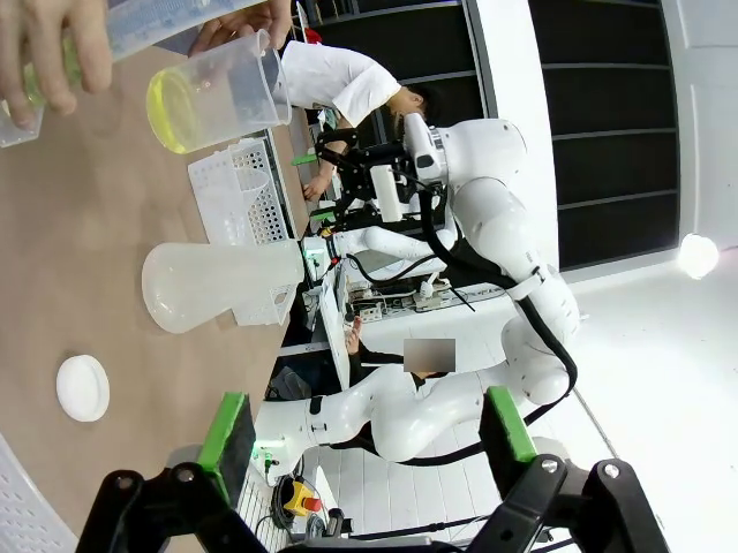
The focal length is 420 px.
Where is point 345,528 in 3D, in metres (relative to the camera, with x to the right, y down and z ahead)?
(-0.067, 0.791, 1.191)

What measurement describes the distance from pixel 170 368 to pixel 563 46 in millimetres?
4618

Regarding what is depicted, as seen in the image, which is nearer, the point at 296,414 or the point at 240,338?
the point at 240,338

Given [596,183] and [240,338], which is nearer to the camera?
[240,338]

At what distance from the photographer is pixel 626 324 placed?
3.87 metres

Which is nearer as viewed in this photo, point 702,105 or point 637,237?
point 702,105

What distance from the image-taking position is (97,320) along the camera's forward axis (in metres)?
0.31

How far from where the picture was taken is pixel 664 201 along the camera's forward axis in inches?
172.14

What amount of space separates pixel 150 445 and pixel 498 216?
496 mm

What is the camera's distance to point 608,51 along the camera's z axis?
11.558 ft

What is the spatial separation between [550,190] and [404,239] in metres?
2.96

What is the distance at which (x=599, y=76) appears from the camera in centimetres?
365.7

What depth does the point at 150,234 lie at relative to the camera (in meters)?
0.43

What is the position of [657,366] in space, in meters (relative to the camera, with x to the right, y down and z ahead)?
(2.749, 0.784, 3.208)

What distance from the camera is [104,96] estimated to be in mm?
351

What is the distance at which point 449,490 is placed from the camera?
2774 millimetres

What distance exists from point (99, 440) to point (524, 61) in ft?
14.40
